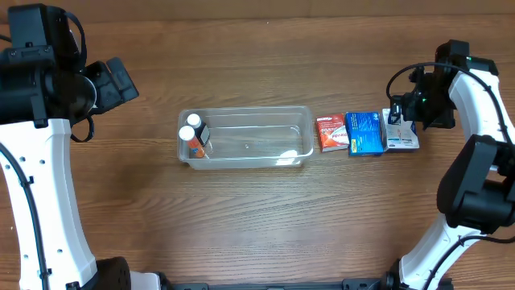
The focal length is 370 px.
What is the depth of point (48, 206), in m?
0.368
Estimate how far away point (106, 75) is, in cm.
54.0
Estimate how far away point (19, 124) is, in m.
0.360
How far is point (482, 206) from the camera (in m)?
0.504
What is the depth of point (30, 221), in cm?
36.6
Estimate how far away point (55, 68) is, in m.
0.382
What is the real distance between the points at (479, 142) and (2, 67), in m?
0.565
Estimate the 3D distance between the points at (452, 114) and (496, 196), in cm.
37.2
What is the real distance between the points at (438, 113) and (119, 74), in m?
0.623
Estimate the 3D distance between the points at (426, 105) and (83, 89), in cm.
64.4
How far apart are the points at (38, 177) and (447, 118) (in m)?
0.776
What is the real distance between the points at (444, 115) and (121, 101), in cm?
66.6
